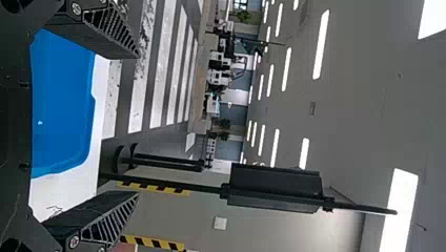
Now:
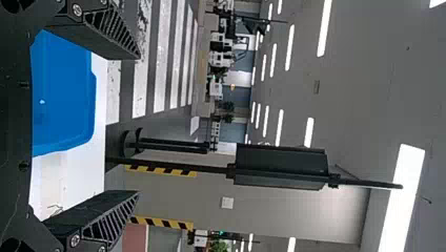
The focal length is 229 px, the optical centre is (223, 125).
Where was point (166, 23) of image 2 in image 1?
[167, 42]
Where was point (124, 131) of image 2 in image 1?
[119, 146]
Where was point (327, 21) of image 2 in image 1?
[323, 46]
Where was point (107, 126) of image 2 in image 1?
[103, 141]
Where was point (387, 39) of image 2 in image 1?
[379, 66]
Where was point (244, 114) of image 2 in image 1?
[240, 132]
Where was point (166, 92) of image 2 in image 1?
[163, 109]
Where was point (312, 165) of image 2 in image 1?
[307, 187]
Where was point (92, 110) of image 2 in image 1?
[88, 132]
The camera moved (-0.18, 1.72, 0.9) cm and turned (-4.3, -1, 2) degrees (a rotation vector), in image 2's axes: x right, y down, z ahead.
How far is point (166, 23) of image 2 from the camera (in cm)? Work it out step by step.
Same point in image 1: (167, 42)
Lens distortion: small
With the camera's turn undone = (167, 42) rotated by (4.3, 1, -2) degrees = (166, 24)
Shift in y = 24 - 23 = 1 px, too small to triangulate
Estimated depth: about 345.5 cm
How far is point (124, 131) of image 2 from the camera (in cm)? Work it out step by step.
Same point in image 1: (119, 146)
Lens distortion: small
With the camera's turn undone = (119, 146) rotated by (4.3, 1, -2) degrees = (125, 132)
Shift in x = 125 - 124 = 1 px, too small to triangulate
Estimated depth: about 242.2 cm
